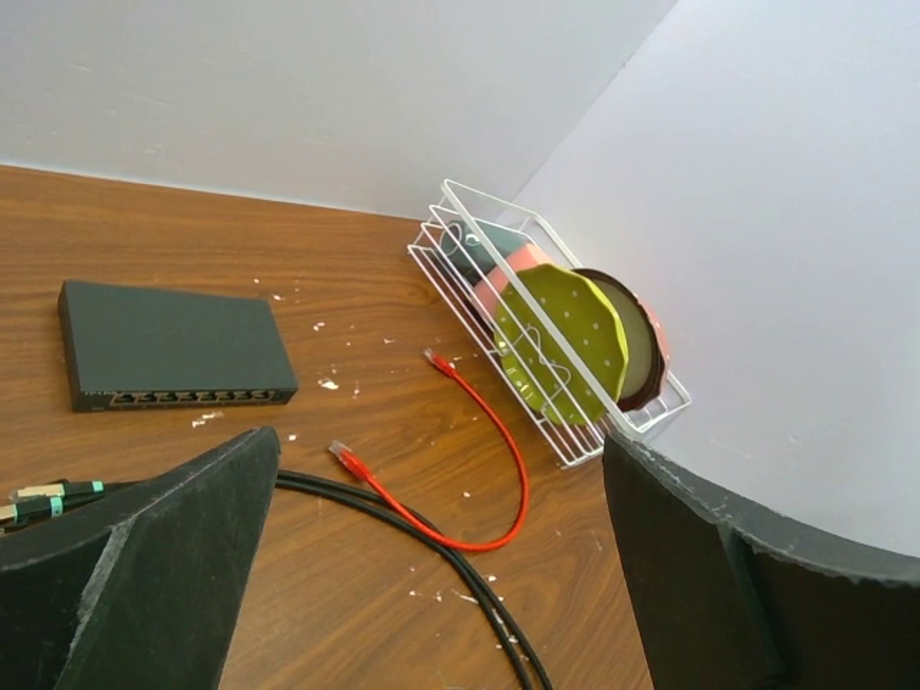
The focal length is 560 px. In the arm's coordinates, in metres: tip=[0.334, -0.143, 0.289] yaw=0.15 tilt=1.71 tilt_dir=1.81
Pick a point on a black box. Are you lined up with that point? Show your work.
Black box: pixel (145, 348)
Going straight down, the gripper lands: below the image
Offset right in the image ≈ -0.103 m
Offset up in the image ≈ 0.221 m
Image right, in the arm's axes = (cos(yaw), sin(yaw)) = (cos(0.15), sin(0.15)) = (0.989, 0.149)
Image up, in the arm's axes = (-sin(yaw), cos(yaw)) = (-0.149, 0.989)
Move = offset right × image right + offset up × image up = -0.103 × (0.989, 0.149) + 0.221 × (-0.149, 0.989) = (-0.135, 0.203) m
Goal = tip + move = (0.334, -0.143) + (-0.135, 0.203) = (0.199, 0.060) m
Length of the move = √((-0.135)² + 0.203²) = 0.244 m
Lined up (within 0.02 m)? 0.244 ≥ 0.02, so no
